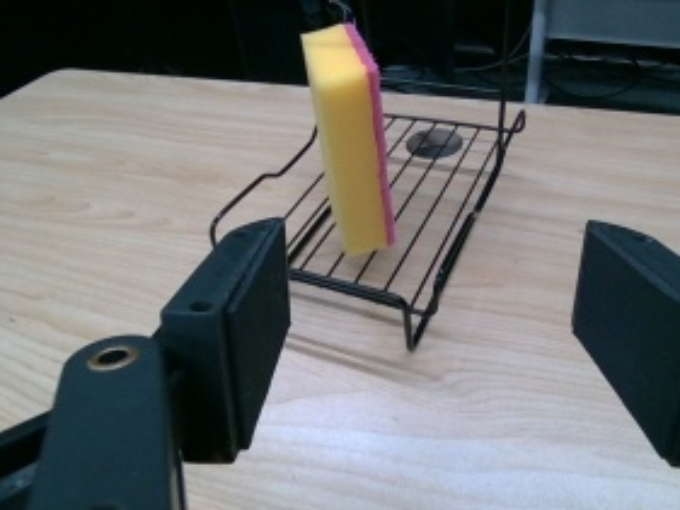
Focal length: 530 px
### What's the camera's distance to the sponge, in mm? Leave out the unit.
254

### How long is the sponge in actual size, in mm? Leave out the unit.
123

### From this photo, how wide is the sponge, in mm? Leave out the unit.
33

